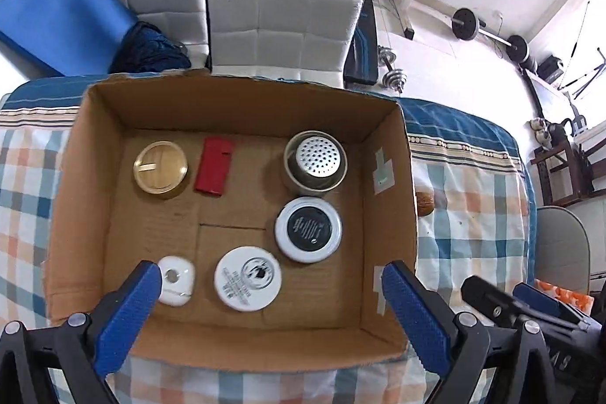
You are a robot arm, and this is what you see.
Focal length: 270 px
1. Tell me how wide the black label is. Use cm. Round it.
5 centimetres
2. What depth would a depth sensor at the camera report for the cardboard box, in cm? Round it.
28 centimetres
